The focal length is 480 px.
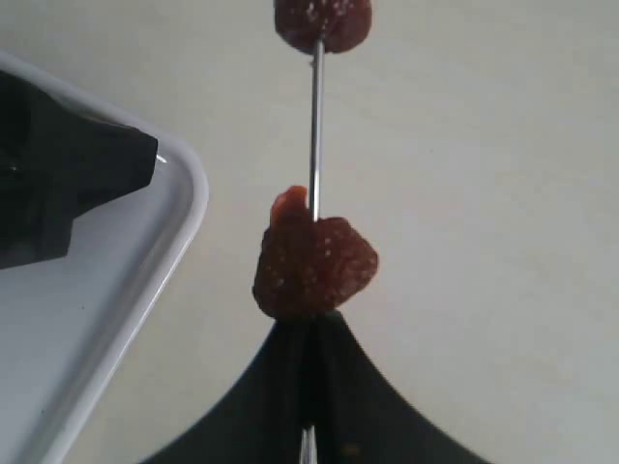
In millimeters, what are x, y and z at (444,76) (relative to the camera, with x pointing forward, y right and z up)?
(216, 61, 61)

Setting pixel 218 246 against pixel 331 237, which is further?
pixel 218 246

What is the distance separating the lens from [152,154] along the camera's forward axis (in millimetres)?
193

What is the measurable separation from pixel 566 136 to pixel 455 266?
0.074 m

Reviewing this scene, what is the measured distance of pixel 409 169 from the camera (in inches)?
8.14

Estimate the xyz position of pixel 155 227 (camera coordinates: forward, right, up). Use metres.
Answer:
(0.208, -0.067, -0.006)

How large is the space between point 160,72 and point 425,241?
0.480 feet

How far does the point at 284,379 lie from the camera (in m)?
0.084

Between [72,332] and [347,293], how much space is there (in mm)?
148

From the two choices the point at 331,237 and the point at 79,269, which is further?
the point at 79,269

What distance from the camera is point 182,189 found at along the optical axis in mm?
211

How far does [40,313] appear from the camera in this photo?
204 mm

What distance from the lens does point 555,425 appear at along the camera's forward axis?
6.99 inches

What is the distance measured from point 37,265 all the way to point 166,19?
13.0 centimetres

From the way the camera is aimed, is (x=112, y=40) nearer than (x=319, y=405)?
No

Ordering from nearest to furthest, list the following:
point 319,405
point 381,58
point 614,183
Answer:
point 319,405 → point 614,183 → point 381,58

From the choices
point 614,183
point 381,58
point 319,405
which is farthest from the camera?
point 381,58

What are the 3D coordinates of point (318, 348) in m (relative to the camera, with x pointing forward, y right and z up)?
(0.097, 0.002, -0.028)

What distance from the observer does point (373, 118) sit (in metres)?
0.214

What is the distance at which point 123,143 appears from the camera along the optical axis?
17.1cm

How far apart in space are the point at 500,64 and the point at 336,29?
0.445 ft

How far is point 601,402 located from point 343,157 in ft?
0.449

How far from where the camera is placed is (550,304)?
18.8cm
